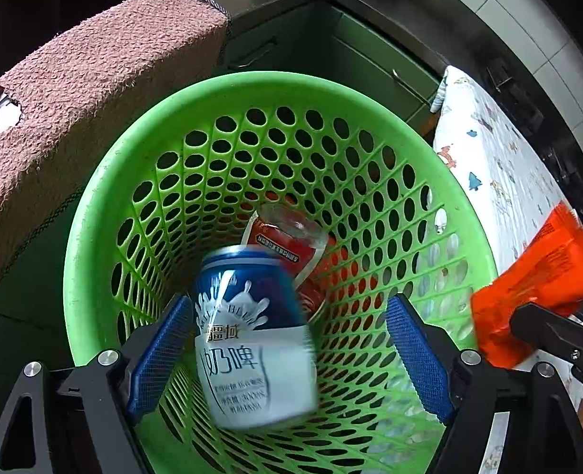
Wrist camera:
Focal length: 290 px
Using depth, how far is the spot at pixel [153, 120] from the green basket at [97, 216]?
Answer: 5.4 cm
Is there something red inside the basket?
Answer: Yes, a red item is lying in the basket behind the bottle.
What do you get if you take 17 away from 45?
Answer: It's 28.
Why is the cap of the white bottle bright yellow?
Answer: It isn't yellow; it's dark blue.
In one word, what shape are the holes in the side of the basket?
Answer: Oval
